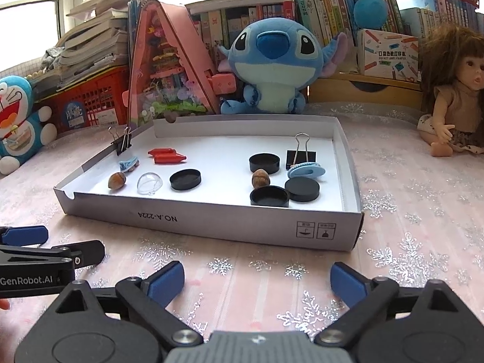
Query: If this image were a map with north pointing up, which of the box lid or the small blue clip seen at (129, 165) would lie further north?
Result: The small blue clip
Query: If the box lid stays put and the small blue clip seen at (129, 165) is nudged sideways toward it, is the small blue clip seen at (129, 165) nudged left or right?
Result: Right
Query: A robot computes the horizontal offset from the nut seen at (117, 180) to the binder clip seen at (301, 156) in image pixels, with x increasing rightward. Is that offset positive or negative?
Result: Positive
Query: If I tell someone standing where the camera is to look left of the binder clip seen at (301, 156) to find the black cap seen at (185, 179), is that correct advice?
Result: Yes
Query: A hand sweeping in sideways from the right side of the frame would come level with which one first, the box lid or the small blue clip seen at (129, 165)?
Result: The box lid
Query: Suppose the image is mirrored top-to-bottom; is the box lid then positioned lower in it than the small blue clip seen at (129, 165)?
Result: No
